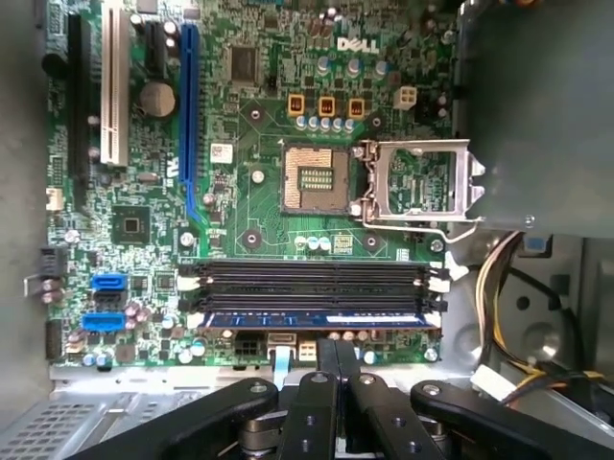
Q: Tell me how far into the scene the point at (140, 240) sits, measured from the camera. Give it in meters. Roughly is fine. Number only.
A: 0.23
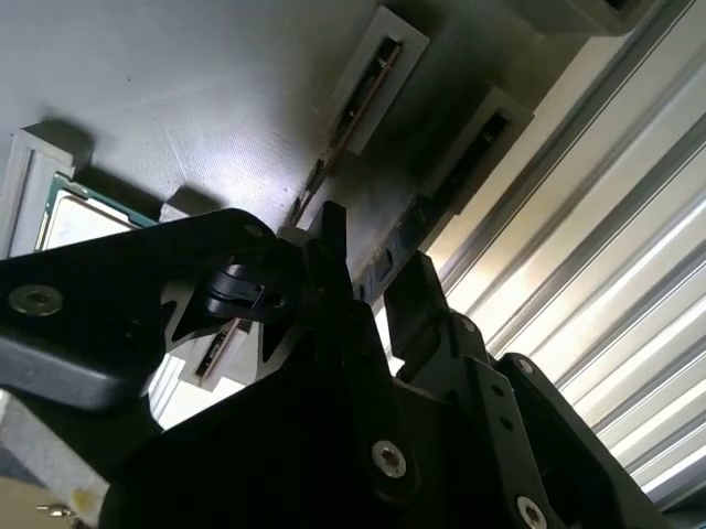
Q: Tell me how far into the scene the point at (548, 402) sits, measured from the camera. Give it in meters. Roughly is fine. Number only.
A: 0.10
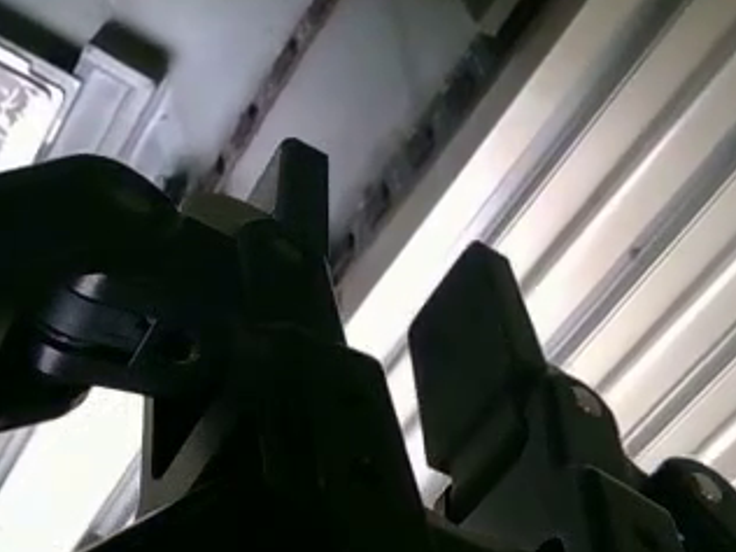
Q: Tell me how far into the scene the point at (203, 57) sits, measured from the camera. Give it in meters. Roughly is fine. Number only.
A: 0.21
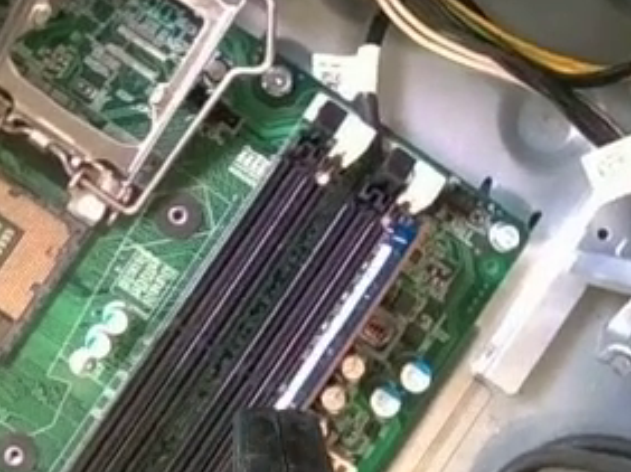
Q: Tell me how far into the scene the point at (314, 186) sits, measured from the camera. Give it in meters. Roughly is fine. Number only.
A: 0.23
